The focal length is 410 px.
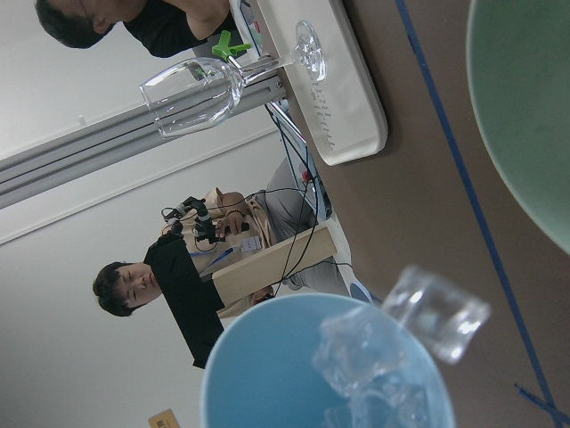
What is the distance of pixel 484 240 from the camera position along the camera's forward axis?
31.3cm

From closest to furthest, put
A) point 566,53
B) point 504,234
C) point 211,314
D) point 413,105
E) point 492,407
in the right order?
point 566,53, point 504,234, point 413,105, point 492,407, point 211,314

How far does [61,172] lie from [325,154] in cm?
38.7

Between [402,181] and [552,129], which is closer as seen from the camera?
[552,129]

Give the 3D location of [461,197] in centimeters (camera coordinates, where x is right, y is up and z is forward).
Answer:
(13.5, 1.4, 31.8)

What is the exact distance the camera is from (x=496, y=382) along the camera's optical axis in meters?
0.396

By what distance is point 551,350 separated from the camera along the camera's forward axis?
29.2cm

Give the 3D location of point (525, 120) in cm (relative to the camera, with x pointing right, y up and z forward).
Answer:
(9.8, 3.9, 16.9)

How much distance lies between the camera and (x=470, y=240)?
0.332m

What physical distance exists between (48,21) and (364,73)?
4.170 ft

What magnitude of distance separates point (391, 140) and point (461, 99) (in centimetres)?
12.1

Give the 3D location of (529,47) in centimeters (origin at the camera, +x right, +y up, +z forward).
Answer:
(9.6, 6.6, 16.2)

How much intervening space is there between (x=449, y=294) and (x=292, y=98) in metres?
0.379

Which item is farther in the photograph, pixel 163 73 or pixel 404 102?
pixel 163 73

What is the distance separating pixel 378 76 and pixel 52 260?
8.370 ft

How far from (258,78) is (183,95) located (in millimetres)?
239

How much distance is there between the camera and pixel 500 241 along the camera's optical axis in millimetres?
294

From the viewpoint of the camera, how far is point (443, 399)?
0.171 metres

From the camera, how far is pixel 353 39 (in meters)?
0.361

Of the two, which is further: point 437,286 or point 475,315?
point 437,286

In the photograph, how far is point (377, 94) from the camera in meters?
0.371

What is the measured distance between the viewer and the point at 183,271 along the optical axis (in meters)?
1.251

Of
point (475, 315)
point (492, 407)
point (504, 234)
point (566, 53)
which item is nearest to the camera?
point (566, 53)
